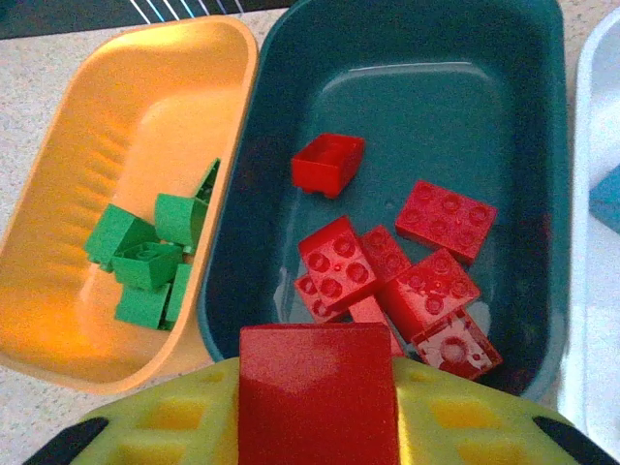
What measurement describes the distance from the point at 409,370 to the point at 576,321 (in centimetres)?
9.9

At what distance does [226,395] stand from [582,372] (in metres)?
0.134

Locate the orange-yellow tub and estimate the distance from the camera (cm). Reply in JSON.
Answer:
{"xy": [137, 108], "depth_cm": 32.3}

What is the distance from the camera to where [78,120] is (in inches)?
11.38

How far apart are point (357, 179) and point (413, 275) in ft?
0.268

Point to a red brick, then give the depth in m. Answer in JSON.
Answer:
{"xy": [319, 387], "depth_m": 0.075}

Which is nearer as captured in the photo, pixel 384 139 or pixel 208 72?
pixel 384 139

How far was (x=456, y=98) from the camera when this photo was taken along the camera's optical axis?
0.827ft

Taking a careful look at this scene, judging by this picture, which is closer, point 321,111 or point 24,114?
point 321,111

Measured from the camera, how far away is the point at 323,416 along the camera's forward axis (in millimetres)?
74

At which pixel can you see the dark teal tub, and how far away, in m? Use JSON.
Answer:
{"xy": [504, 108], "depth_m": 0.238}

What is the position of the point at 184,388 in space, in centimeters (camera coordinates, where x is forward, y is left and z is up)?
(7.3, 2.5, -3.0)

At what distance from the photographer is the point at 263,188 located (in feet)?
0.783

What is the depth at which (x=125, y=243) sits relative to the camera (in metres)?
0.257

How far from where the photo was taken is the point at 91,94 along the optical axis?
0.968 ft

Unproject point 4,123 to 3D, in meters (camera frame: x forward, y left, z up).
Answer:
(0.405, 0.331, 0.122)

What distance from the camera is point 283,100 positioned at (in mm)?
250

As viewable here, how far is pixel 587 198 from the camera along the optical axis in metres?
0.155

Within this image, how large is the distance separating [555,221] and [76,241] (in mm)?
314

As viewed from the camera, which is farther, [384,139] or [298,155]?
[384,139]
